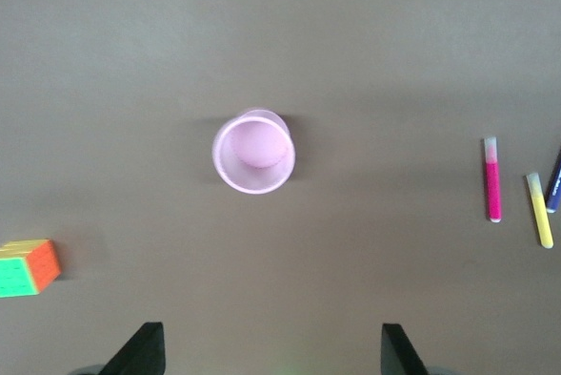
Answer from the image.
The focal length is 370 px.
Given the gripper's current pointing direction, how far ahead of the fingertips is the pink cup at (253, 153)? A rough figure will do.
About 34cm
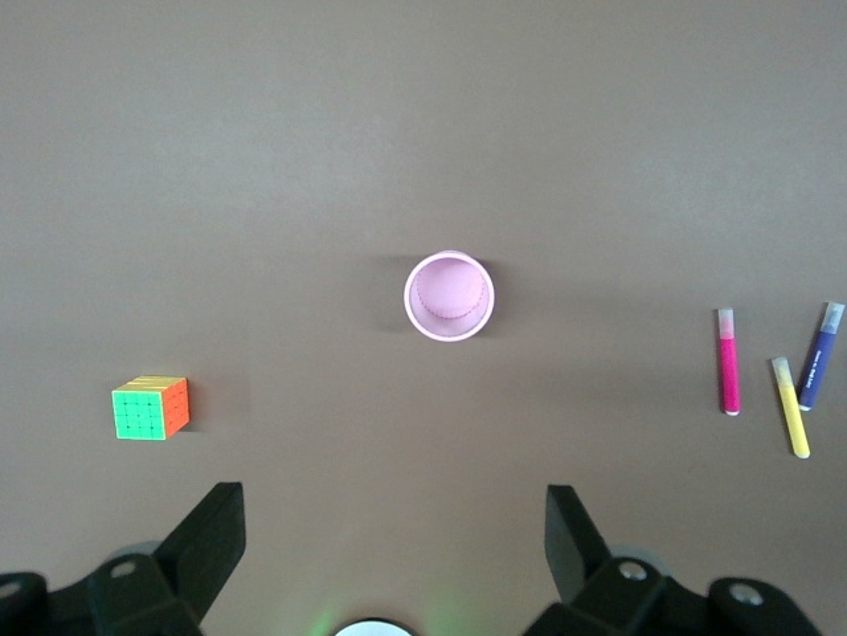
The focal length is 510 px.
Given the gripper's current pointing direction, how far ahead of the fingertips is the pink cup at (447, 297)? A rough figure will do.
About 44cm
